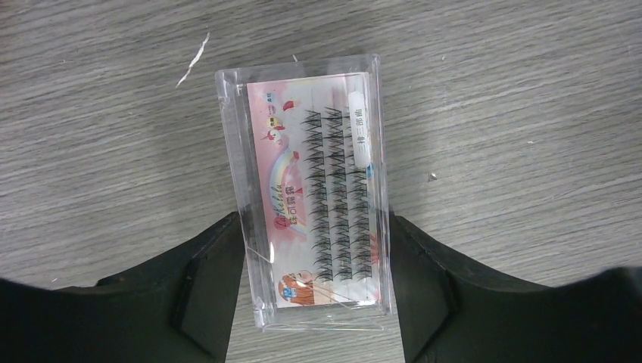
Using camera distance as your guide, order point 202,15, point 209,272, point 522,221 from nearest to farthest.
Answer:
1. point 209,272
2. point 202,15
3. point 522,221

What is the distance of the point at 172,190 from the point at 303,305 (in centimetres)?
8.0

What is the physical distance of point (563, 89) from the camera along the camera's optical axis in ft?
0.45

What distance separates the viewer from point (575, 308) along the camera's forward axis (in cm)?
4.3

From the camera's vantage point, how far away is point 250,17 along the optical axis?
0.427 ft

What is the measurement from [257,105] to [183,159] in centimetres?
4.3

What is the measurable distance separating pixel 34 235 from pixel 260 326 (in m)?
0.12

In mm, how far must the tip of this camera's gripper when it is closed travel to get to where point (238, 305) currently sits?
59

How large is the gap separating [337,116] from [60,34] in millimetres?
117

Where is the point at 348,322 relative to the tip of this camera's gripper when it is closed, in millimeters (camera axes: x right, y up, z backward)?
(16, -50, -10)

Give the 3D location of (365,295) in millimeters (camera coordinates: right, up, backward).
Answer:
(21, -52, -151)

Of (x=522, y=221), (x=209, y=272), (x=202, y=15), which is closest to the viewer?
(x=209, y=272)

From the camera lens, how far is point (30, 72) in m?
0.13

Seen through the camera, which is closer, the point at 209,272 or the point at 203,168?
the point at 209,272

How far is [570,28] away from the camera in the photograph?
0.13 m

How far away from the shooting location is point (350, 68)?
0.13 m

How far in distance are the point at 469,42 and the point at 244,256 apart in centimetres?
13.0

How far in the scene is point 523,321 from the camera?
0.165 feet

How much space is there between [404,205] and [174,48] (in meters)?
0.12

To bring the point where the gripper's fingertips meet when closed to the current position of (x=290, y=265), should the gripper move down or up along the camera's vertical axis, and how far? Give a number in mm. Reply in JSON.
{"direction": "down", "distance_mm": 19}

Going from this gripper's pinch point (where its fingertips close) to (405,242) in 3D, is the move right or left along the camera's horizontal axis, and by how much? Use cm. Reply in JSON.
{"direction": "right", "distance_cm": 3.2}

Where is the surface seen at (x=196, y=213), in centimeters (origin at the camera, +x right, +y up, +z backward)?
(-5.7, -1.4, -15.0)

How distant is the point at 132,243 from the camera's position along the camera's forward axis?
0.504 feet

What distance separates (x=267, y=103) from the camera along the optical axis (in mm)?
132

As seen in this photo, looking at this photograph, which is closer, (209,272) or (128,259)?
(209,272)

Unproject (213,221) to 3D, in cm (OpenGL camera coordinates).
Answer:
(-5.0, -1.8, -15.2)

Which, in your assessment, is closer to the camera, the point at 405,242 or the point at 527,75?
the point at 405,242
